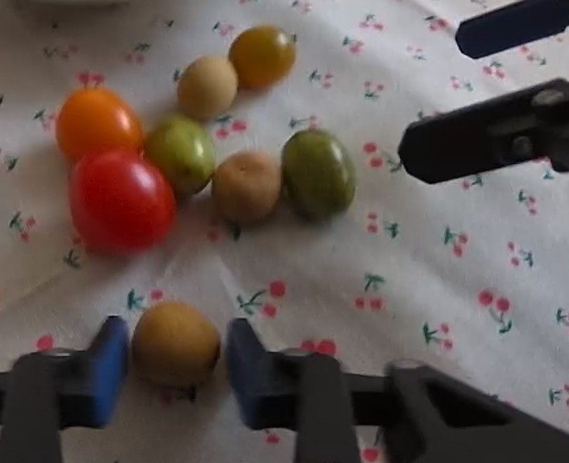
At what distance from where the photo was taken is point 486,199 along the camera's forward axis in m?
0.217

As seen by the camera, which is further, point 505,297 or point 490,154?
point 505,297

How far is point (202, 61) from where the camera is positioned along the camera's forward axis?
209mm

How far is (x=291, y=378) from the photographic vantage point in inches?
4.16

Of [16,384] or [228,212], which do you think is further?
[228,212]

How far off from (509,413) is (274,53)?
0.186 meters

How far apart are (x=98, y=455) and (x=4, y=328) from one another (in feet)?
0.184

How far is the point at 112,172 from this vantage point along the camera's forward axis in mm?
159

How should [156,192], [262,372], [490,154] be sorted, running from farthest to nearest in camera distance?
[156,192]
[490,154]
[262,372]

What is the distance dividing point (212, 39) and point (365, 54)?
0.079 metres

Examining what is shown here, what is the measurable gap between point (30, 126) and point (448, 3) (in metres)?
0.262

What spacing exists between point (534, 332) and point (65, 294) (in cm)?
18.0

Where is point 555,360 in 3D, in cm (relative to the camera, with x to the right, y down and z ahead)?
(11.1, 5.1, 18.1)

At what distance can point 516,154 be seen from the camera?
0.405ft

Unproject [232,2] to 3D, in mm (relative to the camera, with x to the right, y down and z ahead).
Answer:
(-25, -128, 268)

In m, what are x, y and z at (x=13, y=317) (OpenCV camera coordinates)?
(-0.093, 0.031, 0.160)

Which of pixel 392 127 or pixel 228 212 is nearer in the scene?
pixel 228 212

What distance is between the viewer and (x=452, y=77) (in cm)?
25.7

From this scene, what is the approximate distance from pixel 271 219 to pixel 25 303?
0.315 ft

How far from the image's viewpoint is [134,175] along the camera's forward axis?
6.34 inches

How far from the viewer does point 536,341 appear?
0.185m

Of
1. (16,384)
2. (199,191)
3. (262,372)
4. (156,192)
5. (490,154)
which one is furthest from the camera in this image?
(199,191)

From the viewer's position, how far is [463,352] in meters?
0.178
